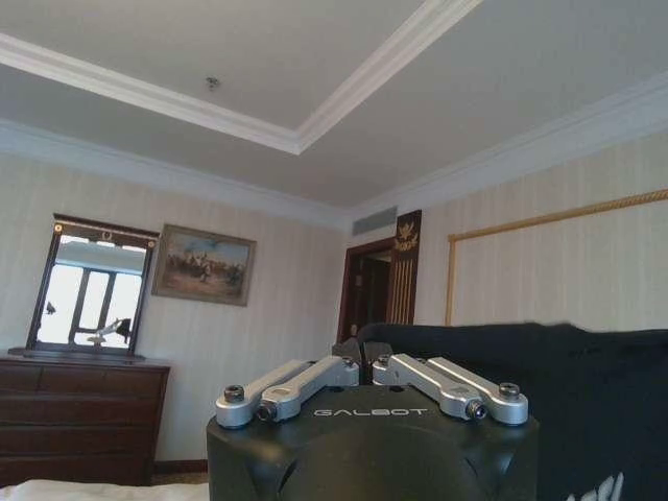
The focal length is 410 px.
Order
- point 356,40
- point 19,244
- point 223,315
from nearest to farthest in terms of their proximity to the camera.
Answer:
point 356,40
point 19,244
point 223,315

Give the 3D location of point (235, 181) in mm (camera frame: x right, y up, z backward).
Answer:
(-905, 675, -3729)

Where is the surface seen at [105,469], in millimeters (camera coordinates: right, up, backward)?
(-1483, -1381, -2642)

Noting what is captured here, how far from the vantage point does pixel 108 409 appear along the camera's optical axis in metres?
2.69

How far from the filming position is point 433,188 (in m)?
3.13

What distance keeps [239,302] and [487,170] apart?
2297mm

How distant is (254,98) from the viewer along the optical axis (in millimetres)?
2554

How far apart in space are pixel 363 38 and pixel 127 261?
2.45 metres

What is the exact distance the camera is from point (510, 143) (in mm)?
2505

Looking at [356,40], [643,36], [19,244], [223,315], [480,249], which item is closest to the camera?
[643,36]

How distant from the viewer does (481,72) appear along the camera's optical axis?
1916mm

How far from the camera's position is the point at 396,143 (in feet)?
8.90

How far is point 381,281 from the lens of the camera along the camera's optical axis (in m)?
4.03

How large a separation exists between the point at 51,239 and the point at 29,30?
4.845ft

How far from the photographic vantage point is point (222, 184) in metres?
3.71

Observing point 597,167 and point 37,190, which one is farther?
point 37,190

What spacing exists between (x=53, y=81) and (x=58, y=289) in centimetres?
146.2

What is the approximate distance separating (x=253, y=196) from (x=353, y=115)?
5.552 feet

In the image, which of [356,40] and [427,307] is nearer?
[356,40]

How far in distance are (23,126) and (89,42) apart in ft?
4.25

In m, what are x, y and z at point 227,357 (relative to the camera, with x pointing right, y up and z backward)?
(-0.936, -0.880, -3.556)

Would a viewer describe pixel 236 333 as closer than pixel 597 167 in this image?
No

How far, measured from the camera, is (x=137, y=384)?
278.9cm
